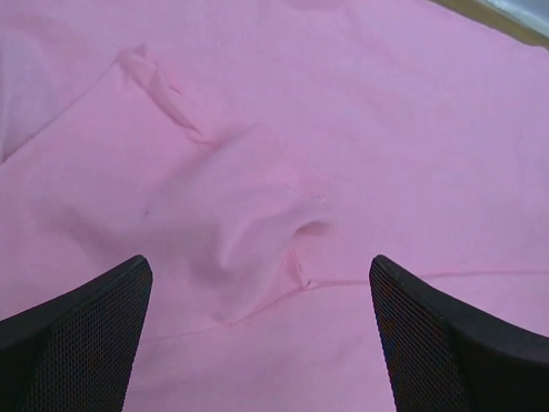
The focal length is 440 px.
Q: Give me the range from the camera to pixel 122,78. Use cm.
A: Around 25.5 centimetres
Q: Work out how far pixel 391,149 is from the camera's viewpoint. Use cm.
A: Around 33.0 centimetres
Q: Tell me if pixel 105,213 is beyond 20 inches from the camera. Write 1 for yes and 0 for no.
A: 0
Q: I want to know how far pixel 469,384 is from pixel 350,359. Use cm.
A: Around 20.1 centimetres
